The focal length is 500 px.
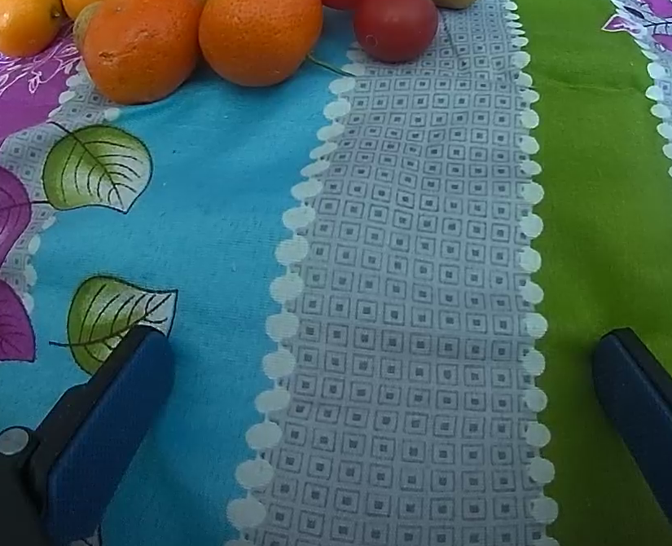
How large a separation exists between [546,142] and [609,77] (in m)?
0.04

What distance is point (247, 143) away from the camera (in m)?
0.14

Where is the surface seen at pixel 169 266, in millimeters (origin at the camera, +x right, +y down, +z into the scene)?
(-42, -1, 121)

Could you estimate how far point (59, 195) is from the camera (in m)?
0.14

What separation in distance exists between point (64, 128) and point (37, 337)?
0.08 metres

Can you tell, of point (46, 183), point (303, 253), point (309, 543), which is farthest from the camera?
point (46, 183)

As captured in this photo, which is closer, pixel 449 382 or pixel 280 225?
pixel 449 382

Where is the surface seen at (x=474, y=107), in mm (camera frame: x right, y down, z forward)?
(41, -48, 138)

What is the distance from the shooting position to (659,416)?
72 mm

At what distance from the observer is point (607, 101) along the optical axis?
0.13 m

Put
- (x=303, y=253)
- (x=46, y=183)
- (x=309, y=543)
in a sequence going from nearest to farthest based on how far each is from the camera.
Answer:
(x=309, y=543)
(x=303, y=253)
(x=46, y=183)

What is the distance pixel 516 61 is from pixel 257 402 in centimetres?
13.1

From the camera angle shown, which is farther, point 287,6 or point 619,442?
point 287,6

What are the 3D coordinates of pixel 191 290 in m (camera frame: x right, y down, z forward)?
(-0.035, 0.005, 0.117)

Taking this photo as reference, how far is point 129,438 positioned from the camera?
8.7cm

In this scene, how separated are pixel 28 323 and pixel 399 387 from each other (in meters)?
0.10

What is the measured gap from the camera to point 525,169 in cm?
12.5

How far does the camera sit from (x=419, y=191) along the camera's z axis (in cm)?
12.5

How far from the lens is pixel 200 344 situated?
0.11 metres

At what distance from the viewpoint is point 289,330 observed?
110 millimetres

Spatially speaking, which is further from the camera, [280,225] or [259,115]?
[259,115]

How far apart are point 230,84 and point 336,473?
4.82 inches
